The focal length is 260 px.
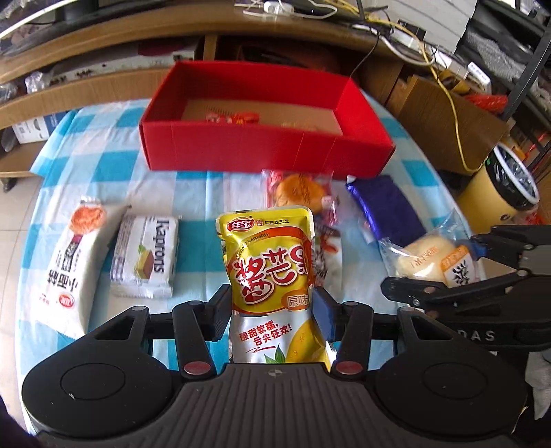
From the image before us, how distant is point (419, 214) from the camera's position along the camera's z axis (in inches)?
12.37

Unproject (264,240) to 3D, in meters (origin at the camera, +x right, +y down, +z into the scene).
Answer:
(-0.007, 0.005, 0.164)

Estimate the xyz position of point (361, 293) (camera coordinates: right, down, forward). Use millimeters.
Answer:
(86, 60, 241)

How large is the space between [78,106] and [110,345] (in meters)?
0.49

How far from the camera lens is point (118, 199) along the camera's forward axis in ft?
0.79

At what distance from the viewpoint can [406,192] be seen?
0.33m

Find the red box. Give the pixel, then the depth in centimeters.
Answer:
[269,145], 25.7 centimeters

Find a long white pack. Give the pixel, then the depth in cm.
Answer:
(74, 262), 17.5 cm

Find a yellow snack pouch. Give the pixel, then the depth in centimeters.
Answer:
(270, 262), 15.8 centimeters

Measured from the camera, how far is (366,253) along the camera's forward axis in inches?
10.47

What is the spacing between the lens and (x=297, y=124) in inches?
13.26

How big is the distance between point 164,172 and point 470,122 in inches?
27.60

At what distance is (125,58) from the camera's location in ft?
1.05

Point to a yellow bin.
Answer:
[499, 186]

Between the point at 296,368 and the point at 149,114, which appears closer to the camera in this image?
the point at 296,368

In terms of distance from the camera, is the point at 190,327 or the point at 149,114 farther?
the point at 149,114

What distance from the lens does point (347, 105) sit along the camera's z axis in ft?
1.21

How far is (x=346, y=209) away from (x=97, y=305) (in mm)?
278

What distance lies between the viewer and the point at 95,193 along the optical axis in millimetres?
239

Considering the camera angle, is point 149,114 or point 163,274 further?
point 149,114

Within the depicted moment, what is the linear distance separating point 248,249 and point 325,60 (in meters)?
0.49

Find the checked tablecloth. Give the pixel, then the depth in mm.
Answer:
(193, 193), 265 mm
